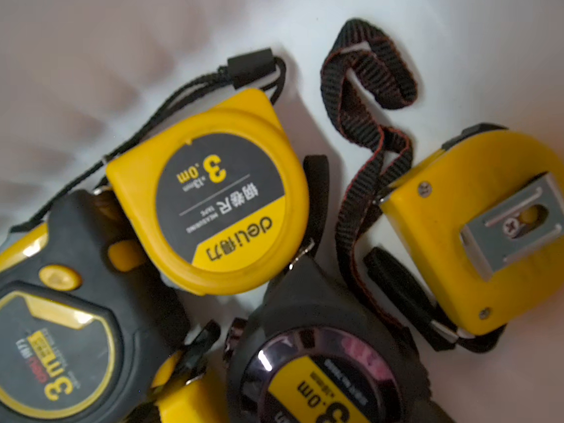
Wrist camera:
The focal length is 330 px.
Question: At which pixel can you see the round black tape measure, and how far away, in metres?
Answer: [321, 405], 0.10 m

